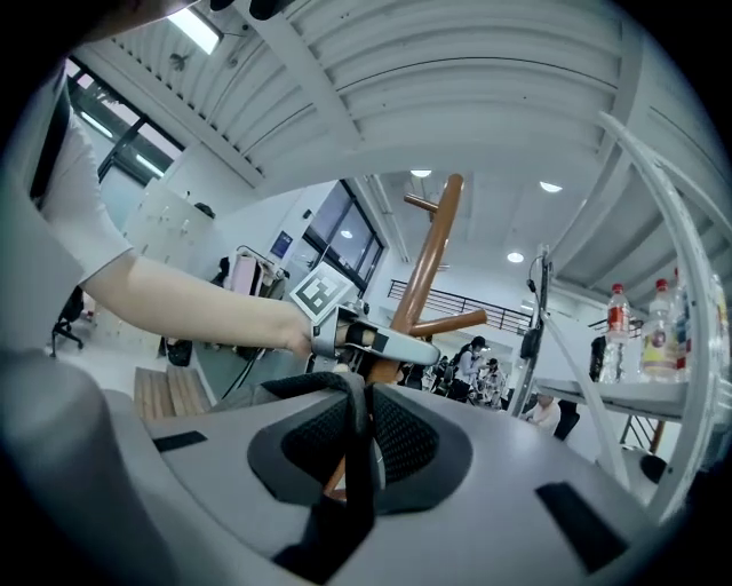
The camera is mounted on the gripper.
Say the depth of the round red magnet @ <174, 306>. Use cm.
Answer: not in the image
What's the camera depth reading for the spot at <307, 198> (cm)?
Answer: around 299 cm
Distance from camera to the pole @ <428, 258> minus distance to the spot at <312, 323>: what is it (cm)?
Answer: around 3 cm
